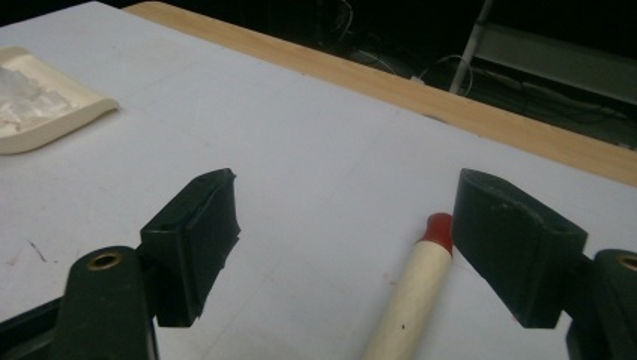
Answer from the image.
6 inches: is point <257, 192> farther than that from the camera? Yes.
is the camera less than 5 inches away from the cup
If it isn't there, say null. null
Give a pixel on the red-tipped cream handle, and its distance along the optical axis in inches. If it isn't there, say null. <409, 299>, 7.3 inches
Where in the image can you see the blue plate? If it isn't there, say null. null
